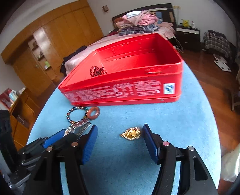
(1) the depth at the red tin at (120, 88)? A rough figure will do.
Solution: The red tin at (120, 88) sits 135 millimetres from the camera.
(2) the depth at pixel (112, 90)? A rough figure will do.
Solution: Pixel (112, 90) sits 141 millimetres from the camera.
(3) the depth at pixel (149, 37)? A rough figure will do.
Solution: Pixel (149, 37) sits 229 millimetres from the camera.
(4) the depth at pixel (103, 64)? A rough figure will do.
Solution: Pixel (103, 64) sits 341 millimetres from the camera.
(5) the depth at pixel (190, 65)? A rough figure will do.
Solution: Pixel (190, 65) sits 907 millimetres from the camera.
